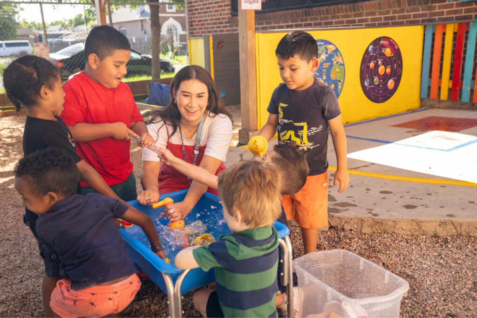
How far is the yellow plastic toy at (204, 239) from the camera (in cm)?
211.7
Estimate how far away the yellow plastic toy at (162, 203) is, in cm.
208.6
